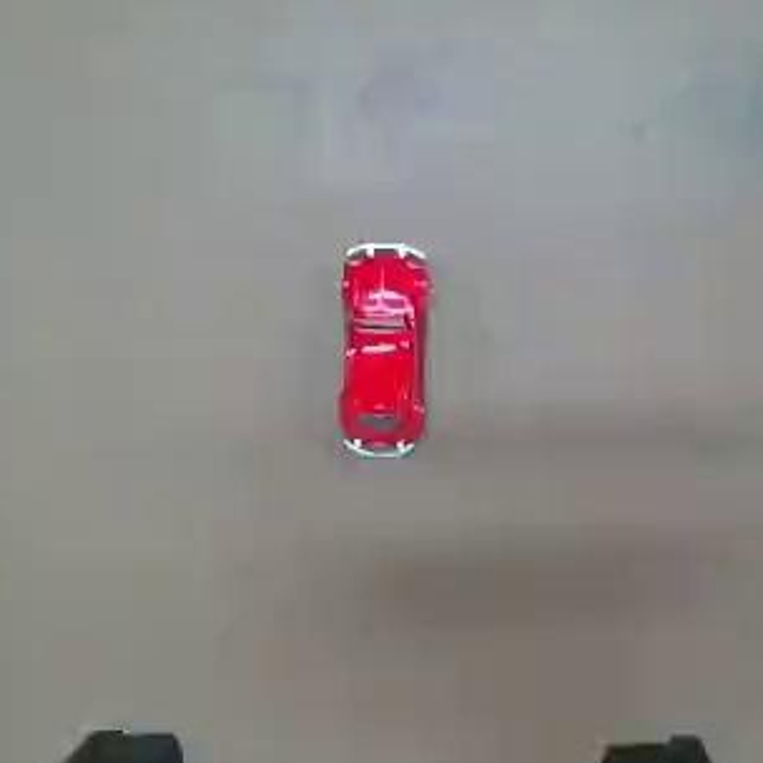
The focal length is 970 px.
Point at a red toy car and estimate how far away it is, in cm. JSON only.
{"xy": [385, 274], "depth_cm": 51.6}
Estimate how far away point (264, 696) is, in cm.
59.6
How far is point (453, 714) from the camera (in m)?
0.595
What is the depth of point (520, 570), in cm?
57.4
